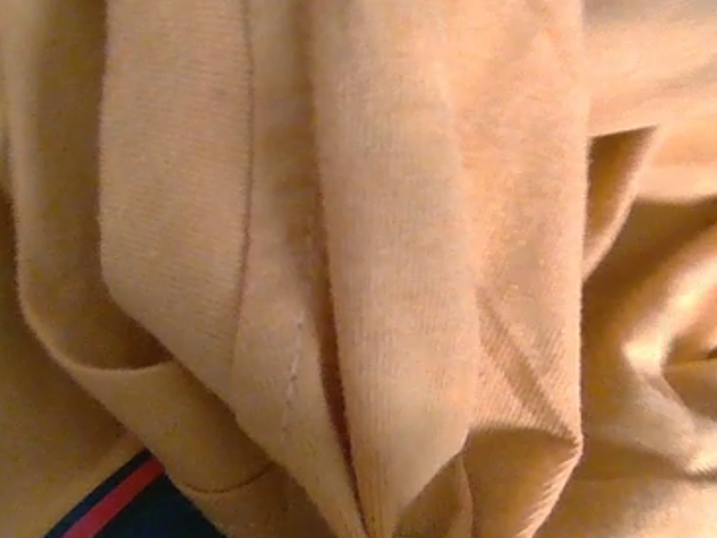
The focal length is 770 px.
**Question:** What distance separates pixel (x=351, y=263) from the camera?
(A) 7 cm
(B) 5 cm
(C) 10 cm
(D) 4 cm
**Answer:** A

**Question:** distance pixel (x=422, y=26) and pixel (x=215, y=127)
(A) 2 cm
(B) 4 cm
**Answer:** A

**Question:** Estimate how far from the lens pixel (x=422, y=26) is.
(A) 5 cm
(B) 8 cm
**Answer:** B

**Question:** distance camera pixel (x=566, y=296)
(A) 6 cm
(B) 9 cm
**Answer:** B

